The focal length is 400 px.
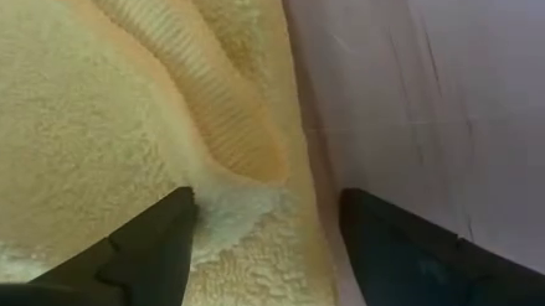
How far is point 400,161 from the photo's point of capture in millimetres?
98

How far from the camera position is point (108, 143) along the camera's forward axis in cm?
10.8

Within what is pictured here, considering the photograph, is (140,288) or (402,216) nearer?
(140,288)

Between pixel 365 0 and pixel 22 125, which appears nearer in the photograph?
pixel 365 0

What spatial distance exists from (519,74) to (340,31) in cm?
3.8

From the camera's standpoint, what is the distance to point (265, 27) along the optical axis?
95mm

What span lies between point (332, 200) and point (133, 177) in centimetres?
5.3

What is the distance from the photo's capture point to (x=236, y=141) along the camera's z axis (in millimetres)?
100

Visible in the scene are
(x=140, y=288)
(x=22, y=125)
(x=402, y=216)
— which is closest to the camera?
(x=140, y=288)

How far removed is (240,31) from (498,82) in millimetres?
58

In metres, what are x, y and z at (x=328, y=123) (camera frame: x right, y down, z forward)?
(0.013, -0.007, 0.100)

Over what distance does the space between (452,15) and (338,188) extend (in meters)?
0.047

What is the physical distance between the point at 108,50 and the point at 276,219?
6.3cm

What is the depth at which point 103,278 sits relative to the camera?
2.31 inches

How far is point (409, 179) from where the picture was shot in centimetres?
9.9

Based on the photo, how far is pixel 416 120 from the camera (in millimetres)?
95

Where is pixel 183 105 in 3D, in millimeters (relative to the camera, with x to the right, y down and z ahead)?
(-23, -12, 100)

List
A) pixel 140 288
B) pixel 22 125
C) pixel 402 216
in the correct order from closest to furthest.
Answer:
pixel 140 288 → pixel 402 216 → pixel 22 125

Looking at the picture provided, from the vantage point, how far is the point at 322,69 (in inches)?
3.79

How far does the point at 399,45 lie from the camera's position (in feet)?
0.298

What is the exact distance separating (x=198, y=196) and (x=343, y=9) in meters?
0.057

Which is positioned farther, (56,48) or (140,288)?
(56,48)

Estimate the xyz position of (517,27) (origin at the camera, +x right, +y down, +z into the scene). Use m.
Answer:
(0.049, -0.025, 0.085)
